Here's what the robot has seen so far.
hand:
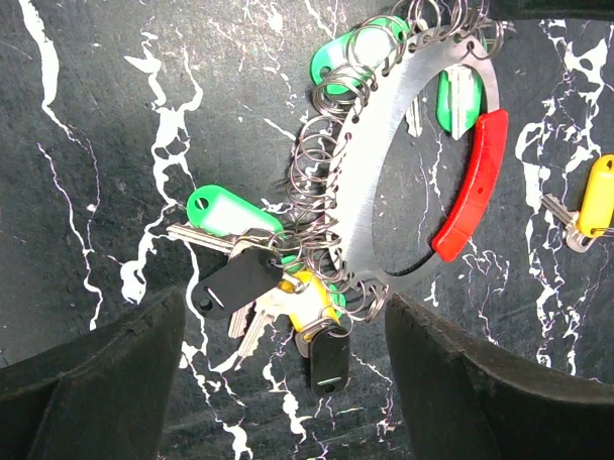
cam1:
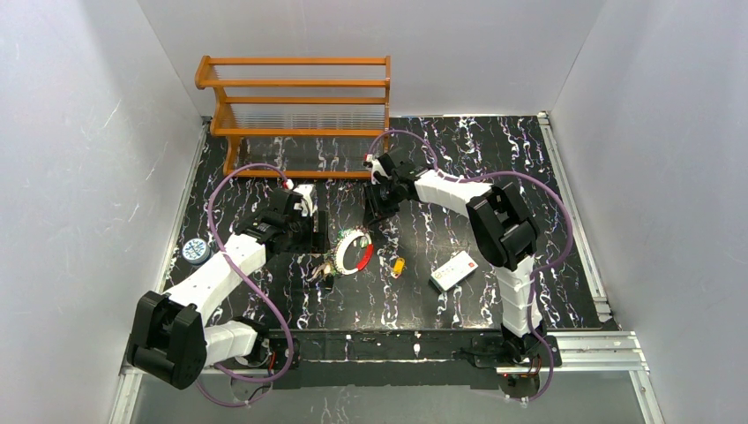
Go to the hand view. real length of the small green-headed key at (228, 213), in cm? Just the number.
3.7
